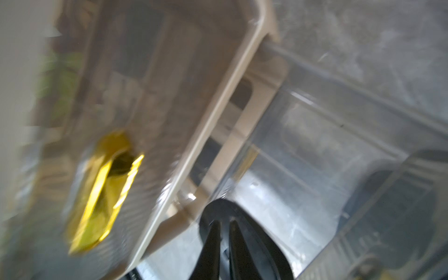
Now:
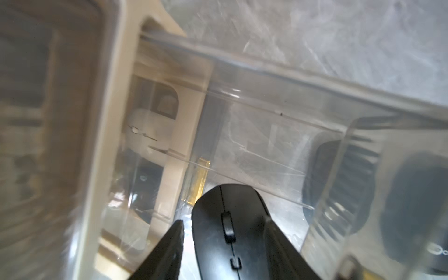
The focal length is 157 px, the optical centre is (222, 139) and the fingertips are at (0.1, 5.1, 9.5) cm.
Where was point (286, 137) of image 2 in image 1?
[341, 153]
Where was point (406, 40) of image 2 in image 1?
out of view
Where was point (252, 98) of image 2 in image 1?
[318, 105]
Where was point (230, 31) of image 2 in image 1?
[310, 40]
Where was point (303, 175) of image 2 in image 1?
[347, 195]
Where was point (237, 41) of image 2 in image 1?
[315, 50]
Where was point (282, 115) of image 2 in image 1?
[342, 126]
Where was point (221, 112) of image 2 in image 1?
[279, 112]
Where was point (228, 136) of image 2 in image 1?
[280, 136]
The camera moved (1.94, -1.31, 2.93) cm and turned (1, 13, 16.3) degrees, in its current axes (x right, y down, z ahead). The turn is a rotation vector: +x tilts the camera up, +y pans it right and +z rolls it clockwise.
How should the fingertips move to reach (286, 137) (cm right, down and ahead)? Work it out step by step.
Match in image 1: (341, 153)
Lens distortion: small
Without the rotation = (341, 153) rotated by (-1, -13, -16.3) degrees = (292, 129)
Shift in y = 129 − 137 = -8 px, too small to triangulate
Depth by eye ≈ 19.3 cm
Right of the camera = (x − centre x) × depth / focal length = (286 − 222) × 19.3 / 157 = 7.9 cm
Down from the camera = (y − centre y) × depth / focal length = (137 − 139) × 19.3 / 157 = -0.2 cm
From the fingertips = (right, down, depth) − fingertips = (7.9, -0.2, 19.3) − (0.1, 5.1, 9.5) = (7.8, -5.3, 9.8) cm
Between the fingers? no
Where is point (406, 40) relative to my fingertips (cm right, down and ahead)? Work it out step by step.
Match in image 1: out of view, so can't triangulate
Depth by eye ≈ 16.0 cm
Right of the camera ≈ 18.8 cm
Down from the camera ≈ -9.4 cm
From the fingertips = (right, down, depth) − fingertips = (18.8, -9.4, 16.0) − (0.1, 5.1, 9.5) = (18.7, -14.5, 6.5) cm
Between the fingers? no
